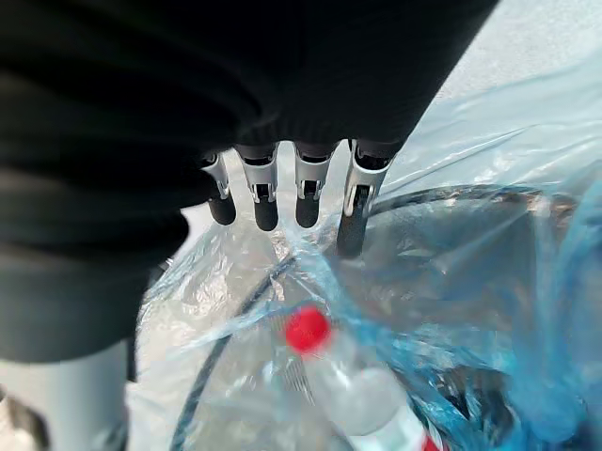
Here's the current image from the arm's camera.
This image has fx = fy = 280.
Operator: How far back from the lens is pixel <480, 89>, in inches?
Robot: 6.7in
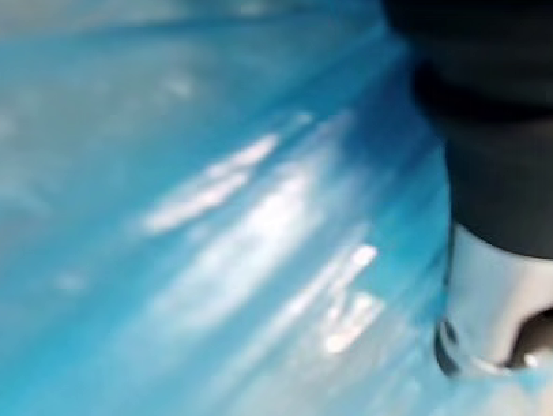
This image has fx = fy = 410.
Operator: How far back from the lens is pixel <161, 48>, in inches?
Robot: 6.2in
